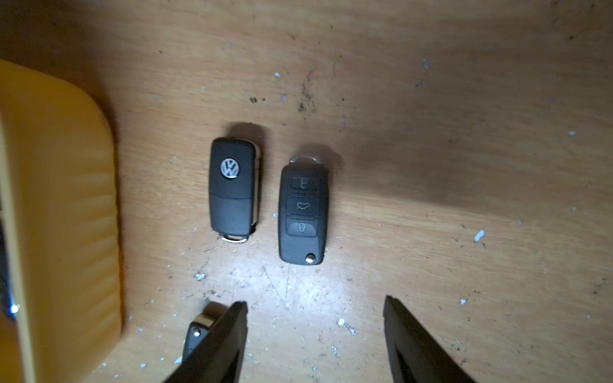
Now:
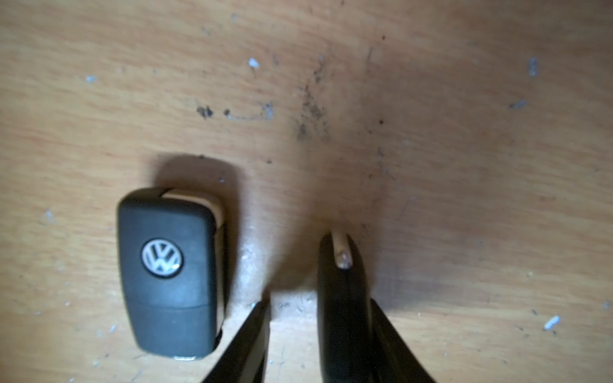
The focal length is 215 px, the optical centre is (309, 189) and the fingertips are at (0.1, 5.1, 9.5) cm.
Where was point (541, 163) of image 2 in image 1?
[443, 118]
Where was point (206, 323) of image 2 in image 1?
[248, 210]
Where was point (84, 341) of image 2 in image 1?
[179, 237]
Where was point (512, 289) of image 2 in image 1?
[443, 207]
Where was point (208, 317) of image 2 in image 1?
[249, 206]
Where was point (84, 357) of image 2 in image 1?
[177, 249]
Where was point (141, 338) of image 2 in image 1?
[214, 219]
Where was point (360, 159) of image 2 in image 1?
[333, 121]
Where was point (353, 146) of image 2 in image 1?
[328, 113]
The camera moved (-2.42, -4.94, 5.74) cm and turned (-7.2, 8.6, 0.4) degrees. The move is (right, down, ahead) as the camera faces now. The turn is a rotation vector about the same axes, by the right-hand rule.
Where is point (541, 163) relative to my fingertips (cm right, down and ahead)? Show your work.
Same point in image 1: (443, 118)
Lens distortion: small
Without the rotation = (443, 118) rotated by (7.2, -8.6, -0.4) degrees = (406, 93)
Disparity in x = 406 - 541 = -135 px
Pixels from centre = 406 - 309 = 97 px
Depth = (focal length × move right - pixels from centre × move ahead) / disparity = (215 × (-2.42) - 97 × 5.74) / (-135) = (-520.3 - 556.78) / (-135) = -1077.08 / (-135) = 8.0 cm
Right of the camera = (x - centre x) × depth / focal length = (541 - 309) × 8.0 / 215 = 8.6 cm
Down from the camera = (y - centre y) × depth / focal length = (163 - 189) × 8.0 / 215 = -1.0 cm
From the fingertips = (right, down, depth) - fingertips = (8.6, -1.0, 8.0) - (0.1, 5.1, 9.5) = (8.5, -6.1, -1.5) cm
Is that point where the fingertips would close? no
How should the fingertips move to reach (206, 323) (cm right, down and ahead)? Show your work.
Same point in image 1: (248, 210)
Lens distortion: small
Without the rotation = (248, 210) rotated by (7.2, -8.6, -0.4) degrees = (212, 184)
Disparity in y = 184 - 323 = -139 px
Pixels from centre = 184 - 189 = -5 px
Depth = (focal length × move down - pixels from centre × move ahead) / disparity = (215 × (-4.94) - (-5) × 5.74) / (-139) = (-1062.1 - (-28.7)) / (-139) = -1033.4 / (-139) = 7.4 cm
Right of the camera ≈ -3.6 cm
Down from the camera ≈ 4.3 cm
From the fingertips = (right, down, depth) - fingertips = (-3.6, 4.3, 7.4) - (0.1, 5.1, 9.5) = (-3.7, -0.8, -2.1) cm
Is that point where the fingertips would close? maybe
